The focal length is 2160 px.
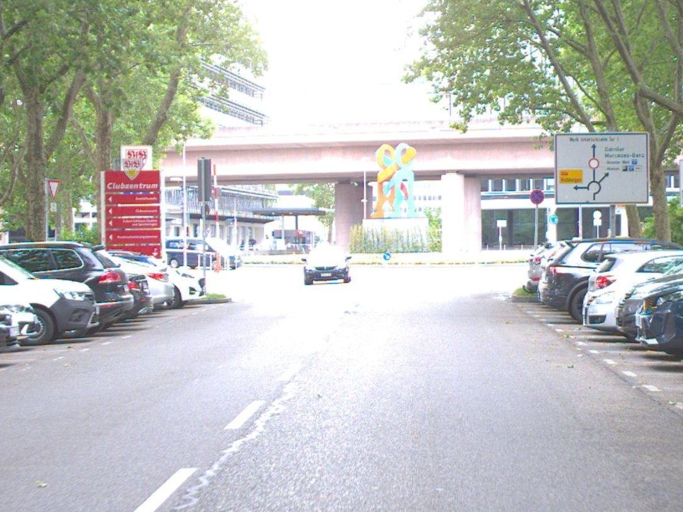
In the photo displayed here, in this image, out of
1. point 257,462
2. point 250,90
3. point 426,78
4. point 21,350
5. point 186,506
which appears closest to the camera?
point 186,506

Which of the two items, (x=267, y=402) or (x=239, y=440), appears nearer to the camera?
(x=239, y=440)

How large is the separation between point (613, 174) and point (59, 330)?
2443 cm

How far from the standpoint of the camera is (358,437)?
1666 cm

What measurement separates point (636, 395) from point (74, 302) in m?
16.4

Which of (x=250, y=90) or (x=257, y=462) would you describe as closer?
(x=257, y=462)

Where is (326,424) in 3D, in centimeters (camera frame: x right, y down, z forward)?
(-13, 139, 1799)

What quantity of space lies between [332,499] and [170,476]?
67.3 inches

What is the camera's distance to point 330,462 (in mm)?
14877

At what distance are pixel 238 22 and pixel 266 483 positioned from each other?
61.4 m

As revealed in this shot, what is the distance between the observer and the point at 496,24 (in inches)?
2888

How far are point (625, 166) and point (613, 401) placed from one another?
3684cm

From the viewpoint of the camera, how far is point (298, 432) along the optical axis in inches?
681

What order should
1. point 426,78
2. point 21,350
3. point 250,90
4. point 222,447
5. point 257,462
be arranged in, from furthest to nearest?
1. point 250,90
2. point 426,78
3. point 21,350
4. point 222,447
5. point 257,462

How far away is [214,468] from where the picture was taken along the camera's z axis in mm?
14440

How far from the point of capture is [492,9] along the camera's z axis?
65.1 metres

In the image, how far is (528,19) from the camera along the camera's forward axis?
66.2 m

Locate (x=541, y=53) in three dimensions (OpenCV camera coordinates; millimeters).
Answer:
(7189, -7209, 77493)

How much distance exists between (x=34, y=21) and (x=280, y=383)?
32.8 metres

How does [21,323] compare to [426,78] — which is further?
[426,78]

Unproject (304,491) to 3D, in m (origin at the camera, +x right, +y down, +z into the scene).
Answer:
(-0.22, 1.42, 13.17)

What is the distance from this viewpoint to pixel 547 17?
66.6 m

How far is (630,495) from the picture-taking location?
1301cm
